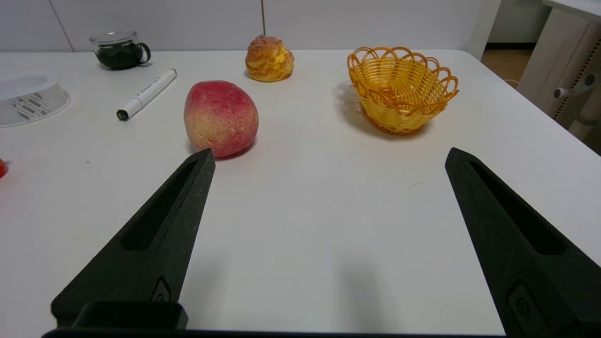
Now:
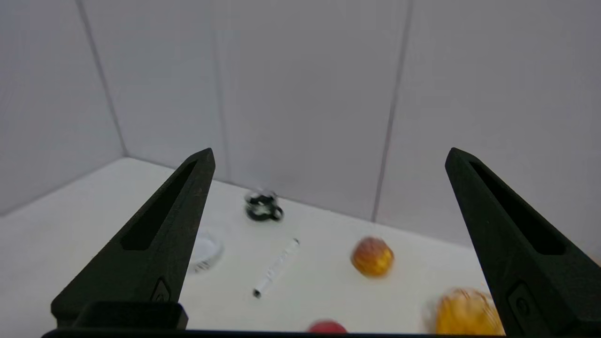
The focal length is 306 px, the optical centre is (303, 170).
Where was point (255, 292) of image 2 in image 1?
[121, 113]
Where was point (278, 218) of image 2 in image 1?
[143, 61]
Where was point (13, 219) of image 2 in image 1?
out of view
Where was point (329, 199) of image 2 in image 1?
[207, 33]
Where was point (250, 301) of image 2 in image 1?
[116, 127]
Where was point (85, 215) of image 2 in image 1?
out of view
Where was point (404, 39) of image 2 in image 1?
out of view
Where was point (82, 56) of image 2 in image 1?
out of view
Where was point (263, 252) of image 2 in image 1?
[128, 89]
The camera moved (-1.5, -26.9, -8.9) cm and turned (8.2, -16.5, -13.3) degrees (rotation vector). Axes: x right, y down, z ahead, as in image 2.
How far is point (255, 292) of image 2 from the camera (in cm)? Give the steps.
Same point in image 1: (121, 113)
Lens distortion: small
Without the rotation = (121, 113) rotated by (-8.2, 16.5, 13.3) degrees = (238, 135)
Shift in y = 135 − 292 = -157 px
Pixels from centre = 135 − 170 = -35 px
Depth = (focal length × move down − pixels from centre × move ahead) ÷ shift = (306 × (-26.9) − (-35) × (-8.9)) ÷ (-157) = (-8231.4 − 311.5) ÷ (-157) = -8542.9 ÷ (-157) = 54.4 cm
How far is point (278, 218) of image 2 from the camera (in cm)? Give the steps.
Same point in image 1: (143, 61)
Lens distortion: small
Without the rotation = (143, 61) rotated by (-8.2, 16.5, 13.3) degrees = (267, 95)
Shift in y = 95 − 218 = -123 px
Pixels from centre = 95 − 170 = -75 px
Depth = (focal length × move down − pixels from centre × move ahead) ÷ shift = (306 × (-26.9) − (-75) × (-8.9)) ÷ (-123) = (-8231.4 − 667.5) ÷ (-123) = -8898.9 ÷ (-123) = 72.3 cm
